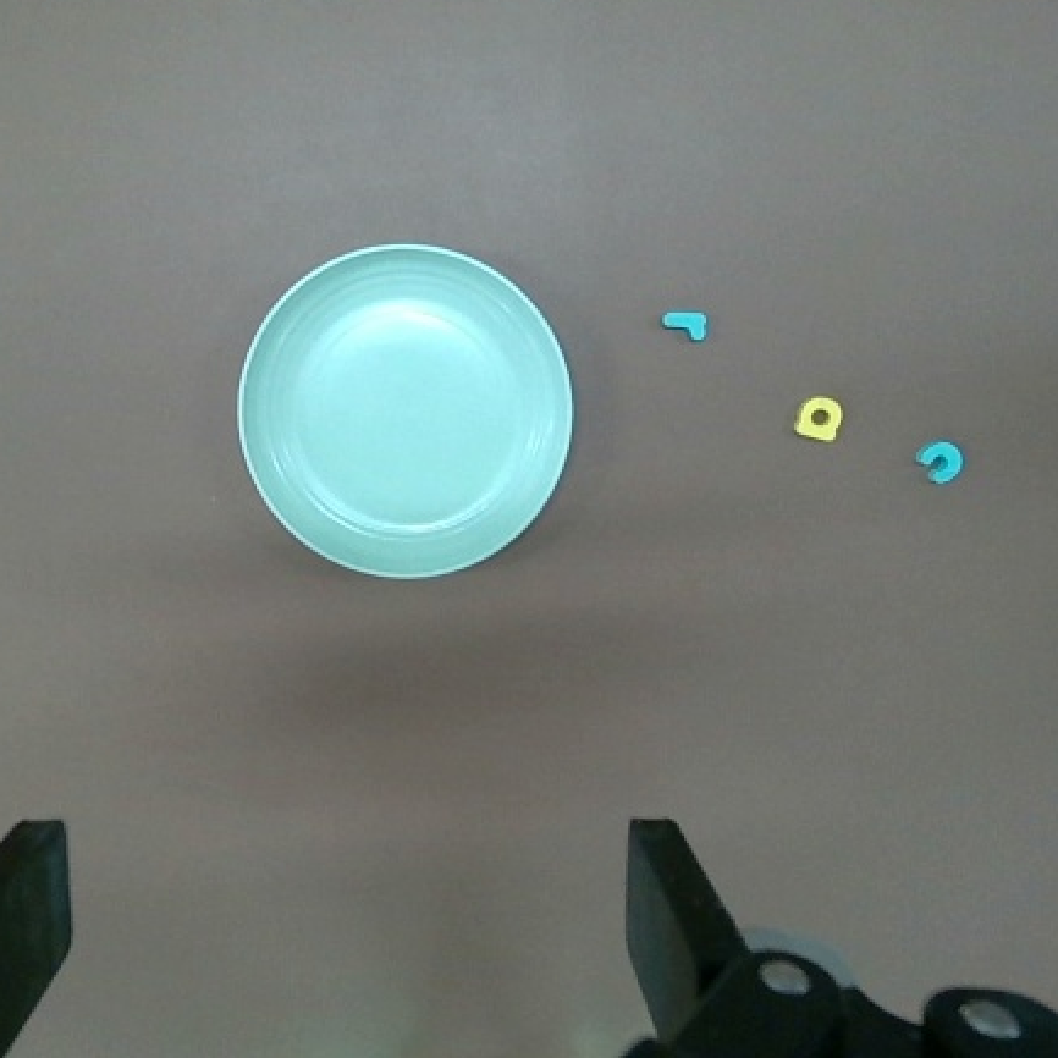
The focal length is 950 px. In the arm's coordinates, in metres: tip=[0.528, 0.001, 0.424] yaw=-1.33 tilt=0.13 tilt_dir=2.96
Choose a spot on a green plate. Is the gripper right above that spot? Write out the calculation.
Green plate: pixel (406, 384)
Spot straight below the gripper: (430, 441)
Gap right in the image ≈ -0.014 m
Gap up in the image ≈ 0.034 m
Image right, in the arm's axes = (cos(yaw), sin(yaw)) = (cos(-1.33), sin(-1.33)) = (0.238, -0.971)
Image up, in the arm's axes = (-sin(yaw), cos(yaw)) = (0.971, 0.238)
Move = gap right · image right + gap up · image up = -0.014 · (0.238, -0.971) + 0.034 · (0.971, 0.238) = (0.030, 0.022) m
Goal = tip + move = (0.528, 0.001) + (0.030, 0.022) = (0.558, 0.023) m
Distance to move = √(0.030² + 0.022²) = 0.037 m
Lined up (within 0.02 m)? 0.037 ≥ 0.02, so no
